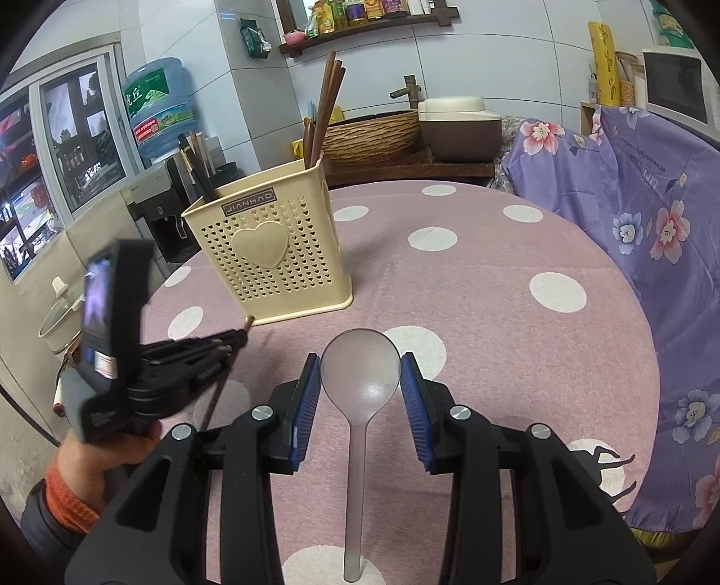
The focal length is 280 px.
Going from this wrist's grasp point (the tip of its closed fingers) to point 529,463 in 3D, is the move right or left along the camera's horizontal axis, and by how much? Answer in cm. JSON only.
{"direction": "right", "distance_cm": 4.7}

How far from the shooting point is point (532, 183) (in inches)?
22.79

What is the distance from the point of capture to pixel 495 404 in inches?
7.09

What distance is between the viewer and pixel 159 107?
60.6 centimetres

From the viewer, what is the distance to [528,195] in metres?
0.592

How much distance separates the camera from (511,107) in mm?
826

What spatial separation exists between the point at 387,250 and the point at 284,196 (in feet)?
0.628

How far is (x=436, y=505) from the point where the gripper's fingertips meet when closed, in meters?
0.113

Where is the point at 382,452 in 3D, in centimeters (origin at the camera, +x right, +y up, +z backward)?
(1.5, -11.6, -17.4)

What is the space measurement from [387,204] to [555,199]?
1.506ft

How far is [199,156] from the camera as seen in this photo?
246mm

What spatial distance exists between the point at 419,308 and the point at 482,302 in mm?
67

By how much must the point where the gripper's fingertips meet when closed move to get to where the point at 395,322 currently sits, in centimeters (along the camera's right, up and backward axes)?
(3.4, 0.5, -14.3)

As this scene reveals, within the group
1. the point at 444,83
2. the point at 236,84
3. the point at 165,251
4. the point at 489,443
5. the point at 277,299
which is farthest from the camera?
the point at 165,251

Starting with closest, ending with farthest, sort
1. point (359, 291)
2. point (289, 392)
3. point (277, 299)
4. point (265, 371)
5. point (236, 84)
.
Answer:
1. point (289, 392)
2. point (265, 371)
3. point (277, 299)
4. point (359, 291)
5. point (236, 84)

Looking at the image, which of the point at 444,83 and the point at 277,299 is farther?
the point at 444,83

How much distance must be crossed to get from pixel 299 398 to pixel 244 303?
233mm

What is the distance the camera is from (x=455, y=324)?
252mm

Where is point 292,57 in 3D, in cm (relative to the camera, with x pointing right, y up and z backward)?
(-31.5, 107.2, -90.4)

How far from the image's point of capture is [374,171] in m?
0.754

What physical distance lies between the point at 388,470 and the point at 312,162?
27.2 centimetres

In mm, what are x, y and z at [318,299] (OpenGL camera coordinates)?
(-46, -9, -298)

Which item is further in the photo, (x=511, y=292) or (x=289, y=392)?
(x=511, y=292)

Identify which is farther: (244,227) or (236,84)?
(236,84)

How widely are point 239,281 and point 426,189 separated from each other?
0.422m

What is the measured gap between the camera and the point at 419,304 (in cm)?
28.5

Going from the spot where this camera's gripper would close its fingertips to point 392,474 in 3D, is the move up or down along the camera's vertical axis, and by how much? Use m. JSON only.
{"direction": "down", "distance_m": 0.089}
